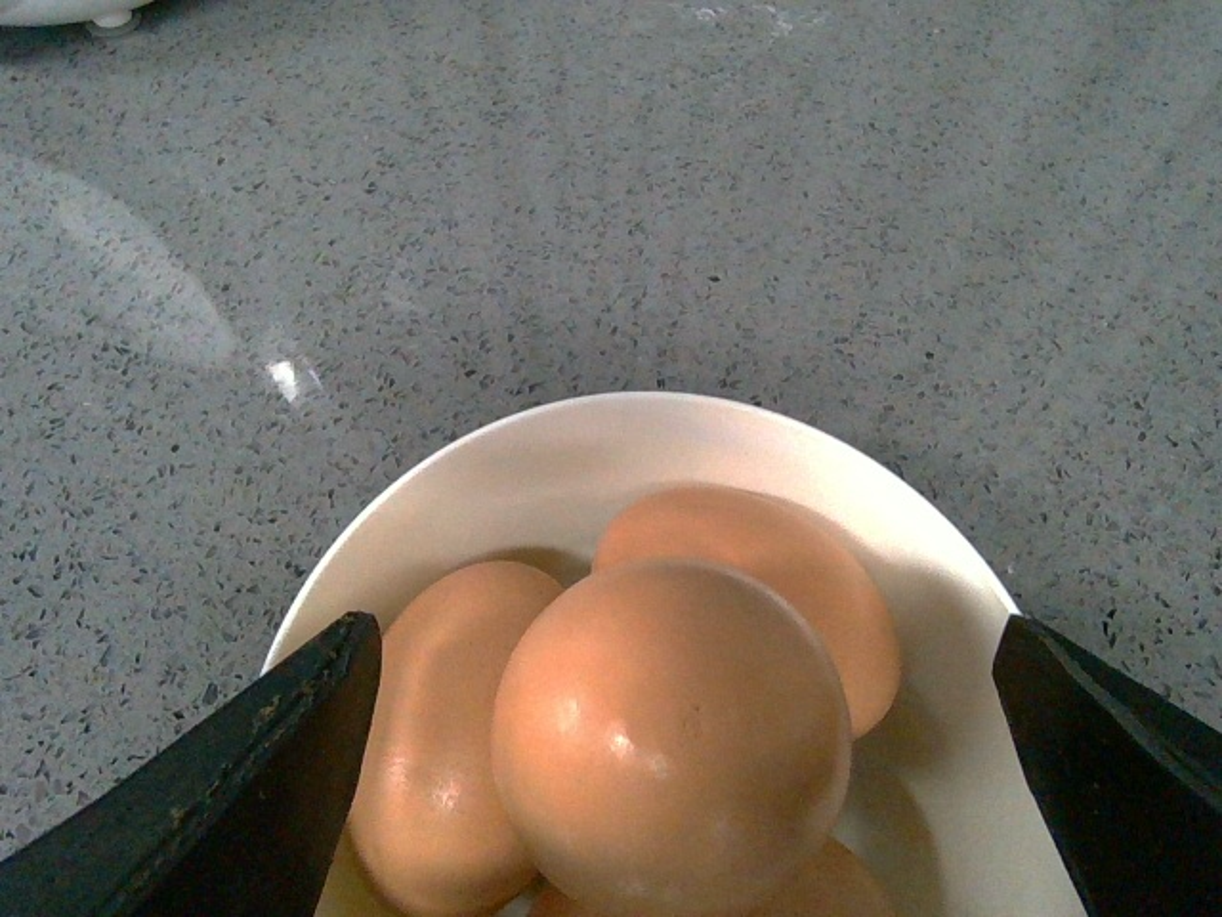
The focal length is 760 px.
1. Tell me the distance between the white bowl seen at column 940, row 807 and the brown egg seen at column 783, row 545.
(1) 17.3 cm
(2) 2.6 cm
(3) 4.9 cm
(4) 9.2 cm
3
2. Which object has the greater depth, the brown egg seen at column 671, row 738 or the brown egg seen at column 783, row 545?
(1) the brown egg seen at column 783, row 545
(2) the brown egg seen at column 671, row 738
1
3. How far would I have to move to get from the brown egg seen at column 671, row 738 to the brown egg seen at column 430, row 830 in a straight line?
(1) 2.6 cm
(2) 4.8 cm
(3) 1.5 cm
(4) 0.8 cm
2
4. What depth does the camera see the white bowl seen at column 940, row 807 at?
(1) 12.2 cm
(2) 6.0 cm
1
